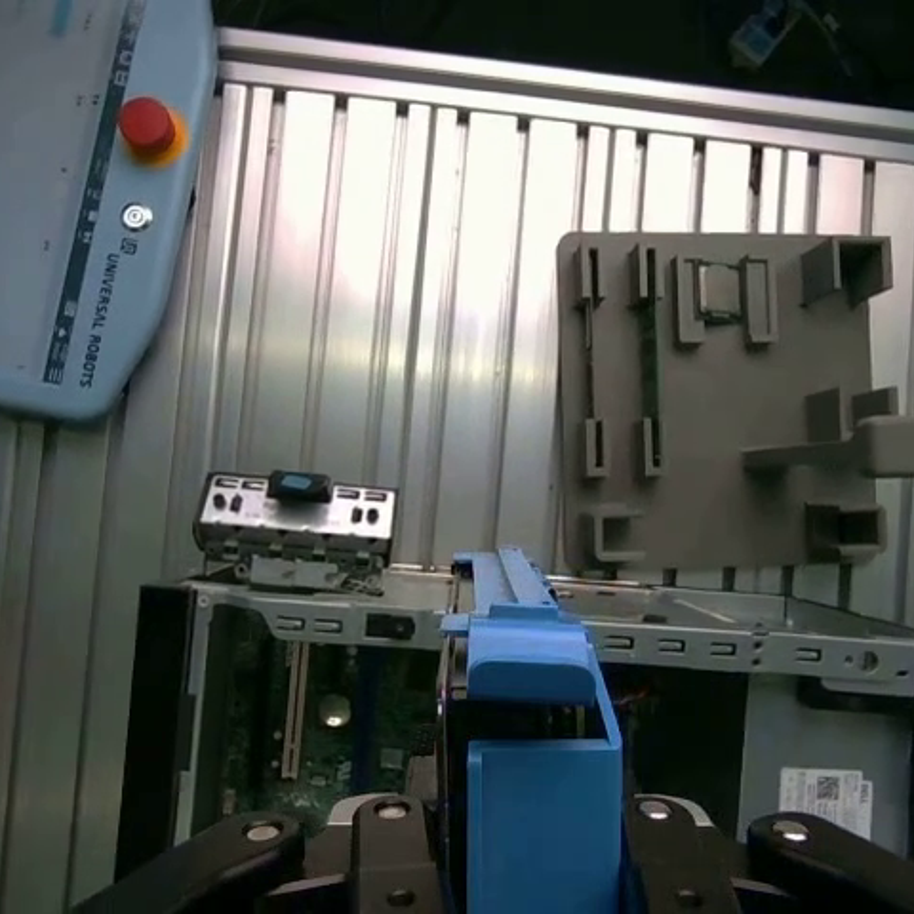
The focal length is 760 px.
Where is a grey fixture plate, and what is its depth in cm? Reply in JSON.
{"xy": [715, 402], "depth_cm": 48.7}
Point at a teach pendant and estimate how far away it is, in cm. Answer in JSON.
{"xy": [10, 193], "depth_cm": 44.0}
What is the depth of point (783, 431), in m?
0.49
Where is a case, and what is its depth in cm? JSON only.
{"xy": [162, 705], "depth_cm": 29.8}
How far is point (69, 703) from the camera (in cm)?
46.2
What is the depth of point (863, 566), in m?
0.50
